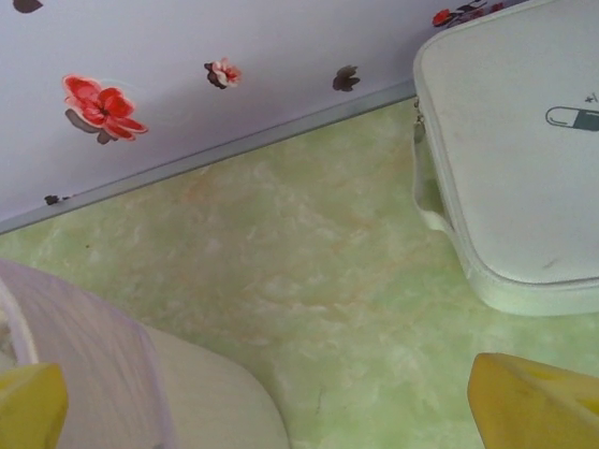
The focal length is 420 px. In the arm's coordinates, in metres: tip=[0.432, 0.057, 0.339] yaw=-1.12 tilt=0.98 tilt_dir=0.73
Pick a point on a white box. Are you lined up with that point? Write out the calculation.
White box: pixel (513, 172)
Going straight down, the gripper lands at: (411, 417)
Gap right in the picture ≈ 0.113 m
Gap up in the picture ≈ 0.161 m
Picture right, in the arm's axes = (cos(yaw), sin(yaw)) = (cos(-1.12), sin(-1.12)) = (0.436, -0.900)
Picture up, in the arm's axes = (-sin(yaw), cos(yaw)) = (0.900, 0.436)
Move = gap right × picture right + gap up × picture up = 0.113 × (0.436, -0.900) + 0.161 × (0.900, 0.436) = (0.194, -0.032) m
New position = tip + move = (0.432, 0.057) + (0.194, -0.032) = (0.626, 0.025) m
Length of the move = √(0.194² + (-0.032)²) = 0.197 m
Lined up (within 0.02 m)? 0.197 ≥ 0.02, so no
